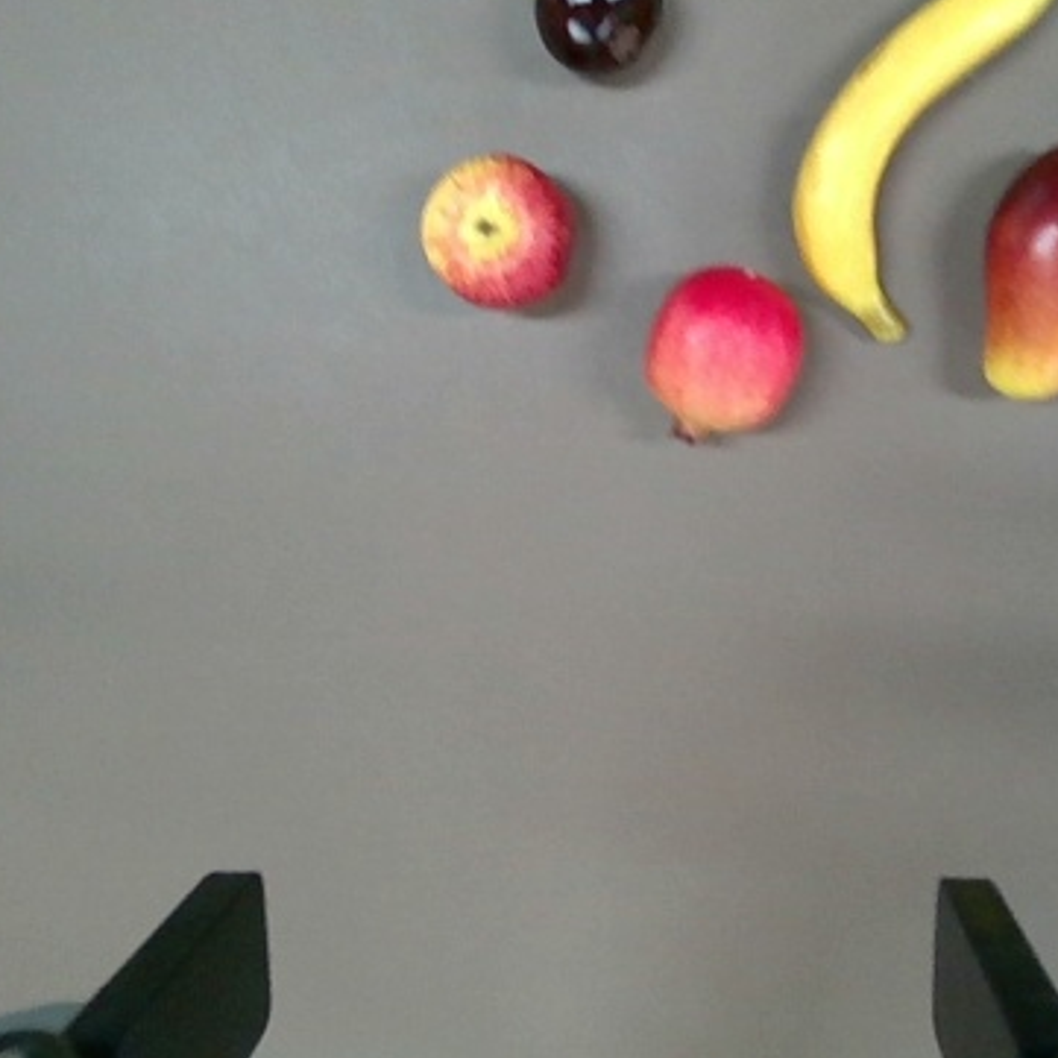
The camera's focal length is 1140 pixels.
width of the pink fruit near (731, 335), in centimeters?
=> Just about 7 centimeters.
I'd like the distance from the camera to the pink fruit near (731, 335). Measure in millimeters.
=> It's about 520 millimeters away.
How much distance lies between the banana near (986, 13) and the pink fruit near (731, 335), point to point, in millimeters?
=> Approximately 192 millimeters.
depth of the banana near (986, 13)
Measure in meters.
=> 0.52 meters.
